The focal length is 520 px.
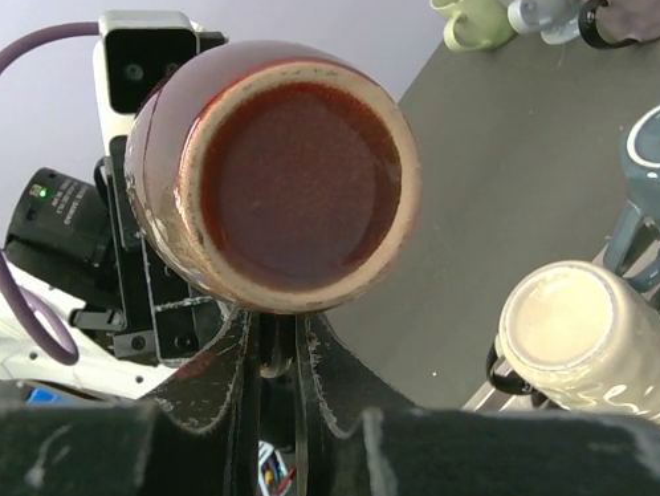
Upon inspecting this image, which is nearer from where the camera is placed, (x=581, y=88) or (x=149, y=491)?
(x=149, y=491)

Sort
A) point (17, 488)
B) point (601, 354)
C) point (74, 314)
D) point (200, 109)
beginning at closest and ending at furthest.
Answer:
point (17, 488)
point (200, 109)
point (601, 354)
point (74, 314)

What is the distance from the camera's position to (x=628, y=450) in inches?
1.36

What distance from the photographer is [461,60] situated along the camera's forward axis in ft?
2.25

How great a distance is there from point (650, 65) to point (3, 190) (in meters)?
0.73

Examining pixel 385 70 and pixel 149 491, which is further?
pixel 385 70

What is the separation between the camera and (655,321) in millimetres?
313

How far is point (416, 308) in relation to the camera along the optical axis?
21.26 inches

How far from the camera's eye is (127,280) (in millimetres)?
224

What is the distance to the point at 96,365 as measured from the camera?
0.47 meters

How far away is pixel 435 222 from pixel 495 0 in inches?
10.15

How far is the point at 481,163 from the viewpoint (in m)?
0.57

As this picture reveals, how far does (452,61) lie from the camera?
0.70m

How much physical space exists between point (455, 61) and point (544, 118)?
21.1 centimetres

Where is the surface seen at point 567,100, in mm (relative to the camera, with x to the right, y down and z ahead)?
(233, -145, 518)

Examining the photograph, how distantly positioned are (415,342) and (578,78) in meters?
0.31

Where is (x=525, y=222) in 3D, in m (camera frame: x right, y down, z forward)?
(0.179, -0.024, 0.489)

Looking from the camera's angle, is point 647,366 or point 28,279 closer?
point 647,366

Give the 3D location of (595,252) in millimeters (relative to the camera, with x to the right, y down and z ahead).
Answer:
(210, 3, 424)

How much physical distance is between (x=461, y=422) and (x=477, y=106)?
632 mm

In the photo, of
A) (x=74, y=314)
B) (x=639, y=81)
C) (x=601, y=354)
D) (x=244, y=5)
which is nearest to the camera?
(x=601, y=354)

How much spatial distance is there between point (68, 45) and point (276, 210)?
649 millimetres

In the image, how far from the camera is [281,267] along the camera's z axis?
0.09m
